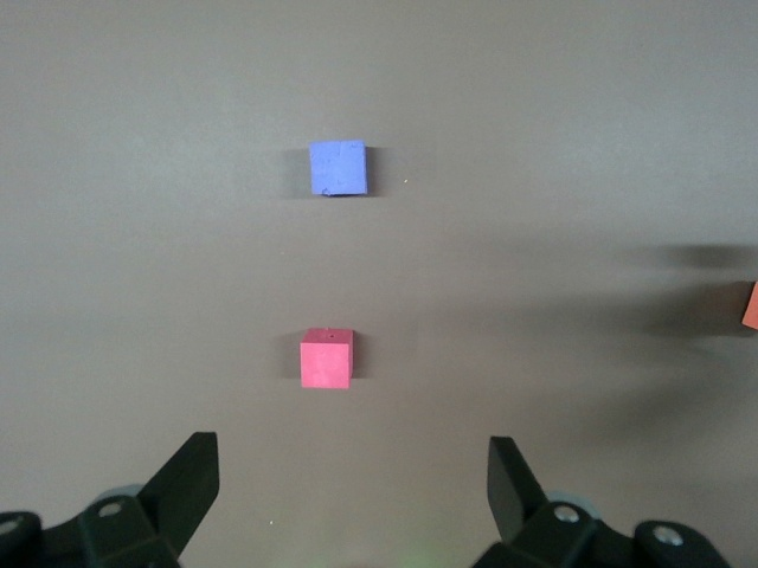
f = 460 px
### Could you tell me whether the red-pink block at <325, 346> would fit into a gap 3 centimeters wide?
No.

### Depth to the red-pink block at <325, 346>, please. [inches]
That's 22.1 inches.

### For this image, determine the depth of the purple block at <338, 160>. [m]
I'd estimate 0.518 meters.

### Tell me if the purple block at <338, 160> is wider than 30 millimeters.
Yes.

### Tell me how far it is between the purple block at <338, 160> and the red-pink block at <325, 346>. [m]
About 0.220 meters apart.

